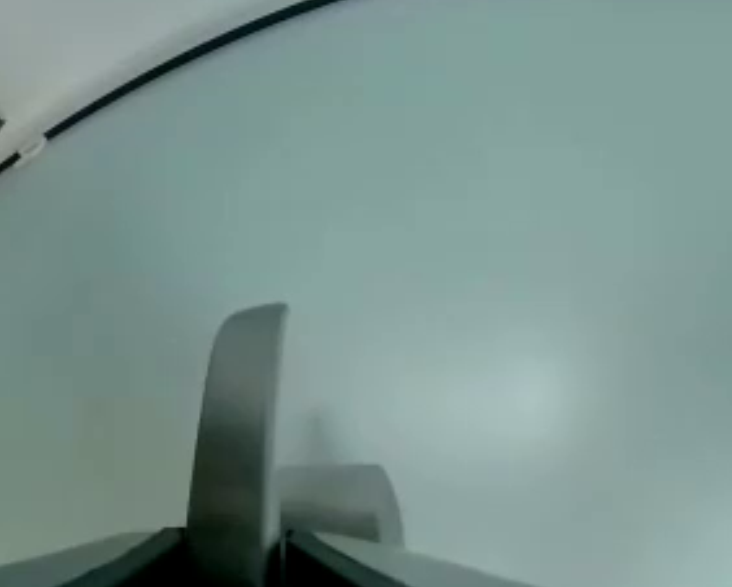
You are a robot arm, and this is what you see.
1. Judging by depth only, is point column 175, row 388 nearer to the viewer than the handle at pixel column 242, row 406? (yes/no)
no
2. camera distance: point column 302, row 198 less than point column 564, row 367? (yes/no)
no
3. Using depth, how far is point column 564, row 367 from the handle at pixel column 242, row 406 (centimetres)?
17.8 cm
4. Where along the depth axis is point column 227, row 450, counting from the camera (centimetres)?
8.4 cm
5. Which is farther from the spot the photo was taken from, point column 395, row 437 or point column 240, row 510?
point column 395, row 437
6. Give me the range from the camera to point column 452, row 118. Answer in centimetres.
34.1 cm
7. Please give distance of point column 302, row 198 from point column 175, row 388. Answer in centimetres.
18.2 cm
